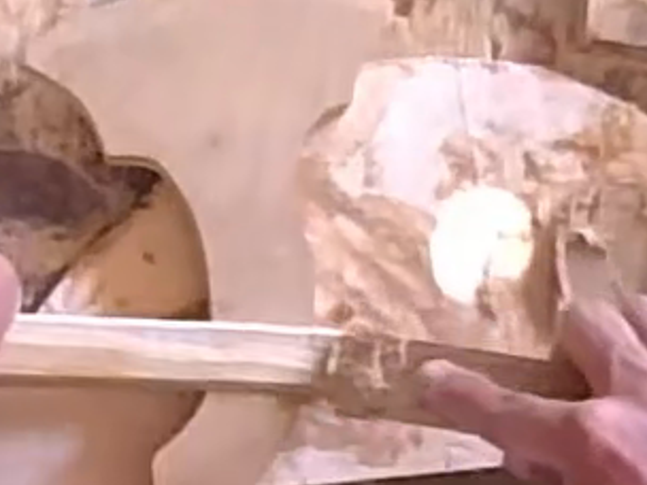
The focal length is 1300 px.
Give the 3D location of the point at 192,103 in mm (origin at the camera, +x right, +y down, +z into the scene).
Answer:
(-54, -57, 539)

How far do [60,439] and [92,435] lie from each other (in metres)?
0.013

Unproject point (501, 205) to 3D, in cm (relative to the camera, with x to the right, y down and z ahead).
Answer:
(7.8, -1.6, 56.7)

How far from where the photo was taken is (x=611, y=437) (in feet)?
1.340

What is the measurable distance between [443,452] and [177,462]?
0.378ft

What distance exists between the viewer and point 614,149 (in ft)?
1.885

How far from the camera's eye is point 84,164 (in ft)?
1.850

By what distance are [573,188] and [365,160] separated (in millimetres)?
93

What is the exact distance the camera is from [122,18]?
1.794 feet

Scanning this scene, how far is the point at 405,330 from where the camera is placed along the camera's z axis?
1.817ft

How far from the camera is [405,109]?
574mm

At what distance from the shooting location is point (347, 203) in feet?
1.847

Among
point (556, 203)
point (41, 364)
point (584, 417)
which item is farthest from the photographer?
point (556, 203)

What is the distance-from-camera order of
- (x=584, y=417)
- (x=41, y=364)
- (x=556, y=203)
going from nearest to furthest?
(x=584, y=417), (x=41, y=364), (x=556, y=203)

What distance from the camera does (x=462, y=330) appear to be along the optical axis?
1.829 ft

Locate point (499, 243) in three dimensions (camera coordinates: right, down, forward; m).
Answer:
(0.076, 0.000, 0.564)

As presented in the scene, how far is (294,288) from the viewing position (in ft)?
1.734

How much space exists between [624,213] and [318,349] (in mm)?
152

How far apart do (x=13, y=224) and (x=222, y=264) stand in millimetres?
96

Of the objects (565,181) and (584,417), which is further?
(565,181)

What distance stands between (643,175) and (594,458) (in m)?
0.197

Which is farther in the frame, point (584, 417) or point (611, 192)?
point (611, 192)
